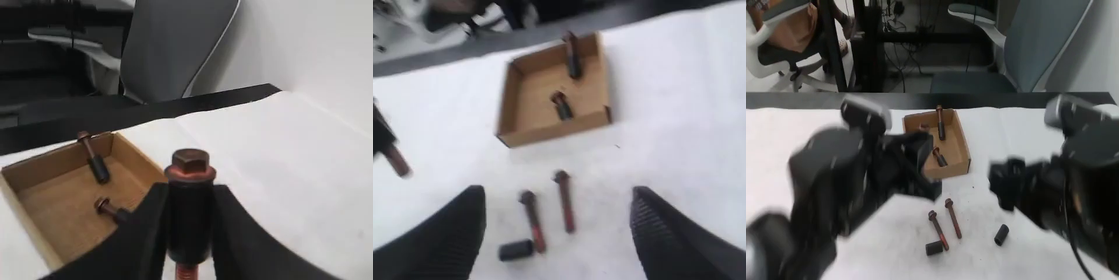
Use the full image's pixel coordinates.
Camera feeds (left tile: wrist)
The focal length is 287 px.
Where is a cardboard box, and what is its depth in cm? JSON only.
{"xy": [59, 216], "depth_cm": 32.8}
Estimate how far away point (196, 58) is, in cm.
85.2
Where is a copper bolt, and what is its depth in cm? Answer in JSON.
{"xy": [189, 166], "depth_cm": 10.7}
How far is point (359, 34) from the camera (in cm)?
61.8
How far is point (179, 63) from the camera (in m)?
0.91
